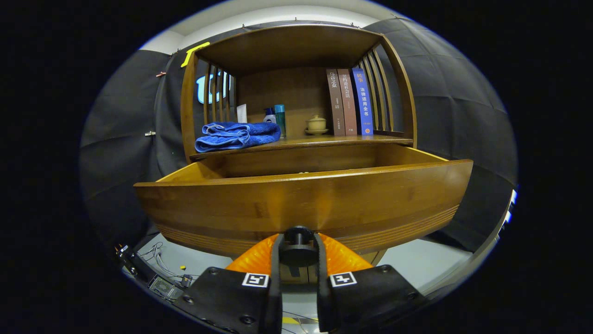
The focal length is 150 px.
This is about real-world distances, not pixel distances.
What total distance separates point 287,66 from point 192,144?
526 mm

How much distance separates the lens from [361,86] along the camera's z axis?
376 millimetres

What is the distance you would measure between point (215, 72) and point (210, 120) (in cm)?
21.1

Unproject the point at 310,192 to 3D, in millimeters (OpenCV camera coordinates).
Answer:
(9, 19, 131)

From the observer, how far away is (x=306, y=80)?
531mm

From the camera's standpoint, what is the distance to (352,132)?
450mm

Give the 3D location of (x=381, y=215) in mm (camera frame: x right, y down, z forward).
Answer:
(86, 50, 138)

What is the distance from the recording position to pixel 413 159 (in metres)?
0.251

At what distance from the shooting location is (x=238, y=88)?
54.3 centimetres

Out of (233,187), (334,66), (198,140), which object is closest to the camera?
(233,187)

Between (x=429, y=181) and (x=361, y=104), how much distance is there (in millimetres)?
376

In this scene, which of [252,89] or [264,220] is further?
[252,89]

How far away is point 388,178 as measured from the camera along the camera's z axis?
12.6 cm

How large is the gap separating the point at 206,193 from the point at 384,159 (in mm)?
393

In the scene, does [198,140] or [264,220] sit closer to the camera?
[264,220]

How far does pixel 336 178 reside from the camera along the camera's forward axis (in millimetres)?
127

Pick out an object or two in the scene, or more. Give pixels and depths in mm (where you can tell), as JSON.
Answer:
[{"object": "countertop", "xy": [352, 139], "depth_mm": 306}, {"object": "drawer", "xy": [301, 204], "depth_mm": 135}, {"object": "dark round knob", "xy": [297, 241]}, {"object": "folded blue towel", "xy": [236, 135], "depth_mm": 299}]

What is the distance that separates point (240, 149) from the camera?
29.1 cm
